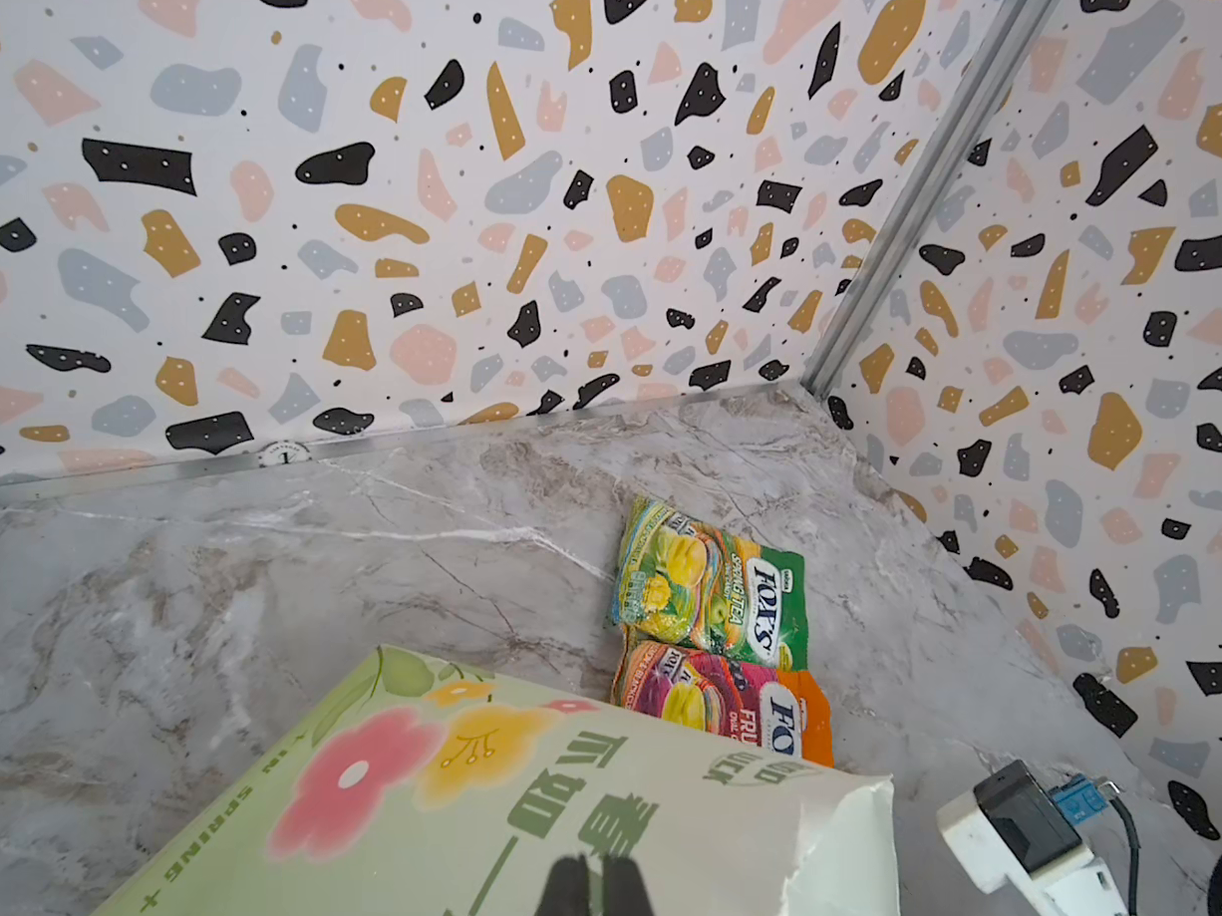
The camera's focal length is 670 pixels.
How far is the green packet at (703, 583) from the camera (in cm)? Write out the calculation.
Actual span ≈ 16.2 cm
Edge pixels: (620, 557), (806, 617)
Span in the image = √((806 − 620)² + (617 − 557)²) = 195 px
Distance = focal length × actual span / span in the image = 670 × 16.2 / 195 = 55.7 cm
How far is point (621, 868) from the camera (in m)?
0.09
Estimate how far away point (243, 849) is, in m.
0.23
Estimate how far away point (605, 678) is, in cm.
48.0
